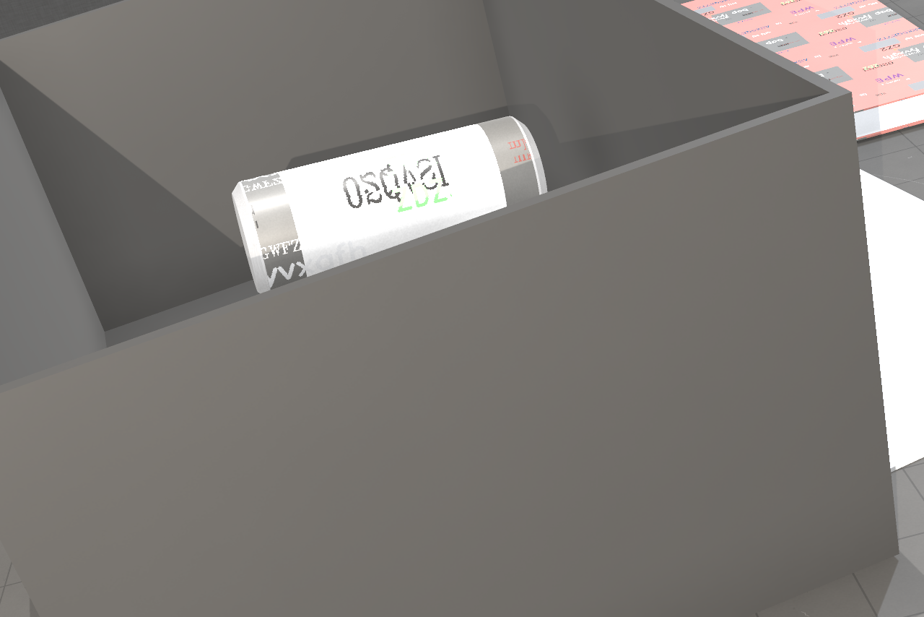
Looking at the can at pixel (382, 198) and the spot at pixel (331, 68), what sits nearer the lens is the can at pixel (382, 198).
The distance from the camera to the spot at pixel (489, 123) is 60.9 cm.
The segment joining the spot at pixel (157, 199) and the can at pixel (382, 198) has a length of 19.2 cm.
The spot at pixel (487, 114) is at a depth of 76.1 cm.
